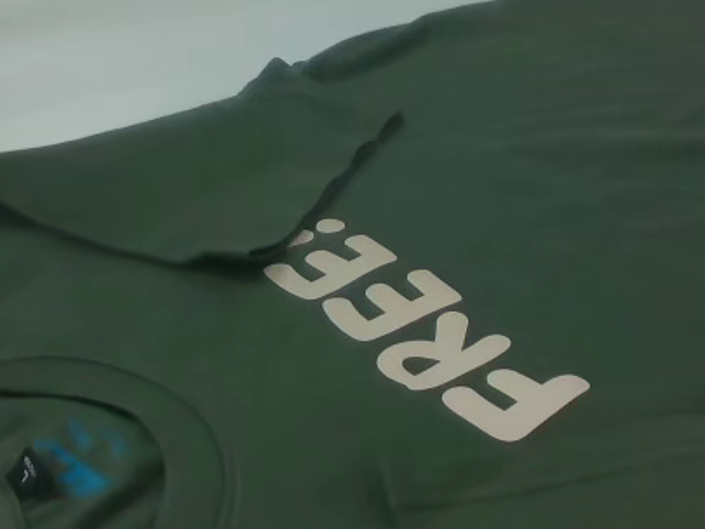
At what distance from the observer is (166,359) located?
0.411 meters

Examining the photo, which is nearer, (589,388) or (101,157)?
(589,388)

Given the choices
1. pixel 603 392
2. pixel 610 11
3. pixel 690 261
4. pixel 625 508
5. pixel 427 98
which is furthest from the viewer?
pixel 610 11

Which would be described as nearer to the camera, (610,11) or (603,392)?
(603,392)

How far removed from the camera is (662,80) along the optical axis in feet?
2.010

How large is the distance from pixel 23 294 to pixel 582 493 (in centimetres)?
25.7

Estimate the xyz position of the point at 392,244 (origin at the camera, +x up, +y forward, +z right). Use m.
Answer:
(0.009, 0.477, 0.018)

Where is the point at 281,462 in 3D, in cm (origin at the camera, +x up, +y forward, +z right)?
(-6.7, 35.6, -2.4)

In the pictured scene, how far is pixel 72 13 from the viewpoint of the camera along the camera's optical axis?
80.3 cm

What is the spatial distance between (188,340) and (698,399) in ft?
0.634

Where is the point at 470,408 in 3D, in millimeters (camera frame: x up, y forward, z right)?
(-51, 375, 42)

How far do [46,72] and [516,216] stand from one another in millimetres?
365

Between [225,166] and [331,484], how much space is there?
0.248 metres

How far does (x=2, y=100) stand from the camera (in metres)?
0.666

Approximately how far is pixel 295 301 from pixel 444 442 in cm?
10.9

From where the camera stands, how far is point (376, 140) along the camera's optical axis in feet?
1.874

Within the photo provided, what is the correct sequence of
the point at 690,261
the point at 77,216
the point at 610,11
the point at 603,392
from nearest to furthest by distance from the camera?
the point at 603,392 < the point at 690,261 < the point at 77,216 < the point at 610,11

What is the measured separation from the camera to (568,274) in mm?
446

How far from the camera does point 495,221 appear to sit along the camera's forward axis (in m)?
0.488

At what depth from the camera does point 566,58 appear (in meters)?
0.651

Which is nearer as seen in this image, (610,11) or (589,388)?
(589,388)

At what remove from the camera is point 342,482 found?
345 millimetres
